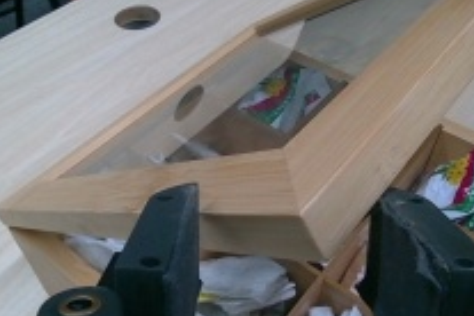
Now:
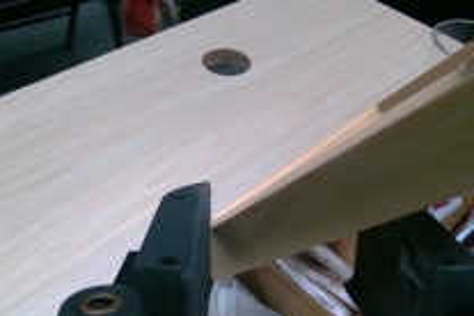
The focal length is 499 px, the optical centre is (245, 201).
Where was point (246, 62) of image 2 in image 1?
[156, 16]
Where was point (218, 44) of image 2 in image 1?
[130, 3]
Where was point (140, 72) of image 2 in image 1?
[56, 38]
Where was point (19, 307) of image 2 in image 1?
out of view
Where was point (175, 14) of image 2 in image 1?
out of view
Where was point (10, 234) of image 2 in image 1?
out of view
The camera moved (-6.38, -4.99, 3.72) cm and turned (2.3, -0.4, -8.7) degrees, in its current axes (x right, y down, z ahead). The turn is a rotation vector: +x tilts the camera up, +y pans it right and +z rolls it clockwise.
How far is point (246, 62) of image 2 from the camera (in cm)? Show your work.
Same point in image 1: (156, 16)
Lens distortion: small
With the camera's turn undone = (156, 16) rotated by (-2.3, 0.4, 8.7) degrees = (188, 28)
Shift in x = 188 - 246 = -58 px
Pixels from centre = 188 - 245 = -57 px
Depth = (focal length * move right - pixels from centre * move ahead) / shift = (499 * (-6.38) - (-57) * 3.72) / (-58) = (-3183.62 - (-212.04)) / (-58) = -2971.58 / (-58) = 51.2 cm
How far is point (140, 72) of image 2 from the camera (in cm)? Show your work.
Same point in image 1: (56, 38)
Lens distortion: small
With the camera's turn undone = (56, 38) rotated by (-2.3, 0.4, 8.7) degrees = (87, 34)
Shift in x = 87 - 140 = -53 px
Pixels from centre = 87 - 245 = -158 px
Depth = (focal length * move right - pixels from centre * move ahead) / shift = (499 * (-6.38) - (-158) * 3.72) / (-53) = (-3183.62 - (-587.76)) / (-53) = -2595.86 / (-53) = 49.0 cm
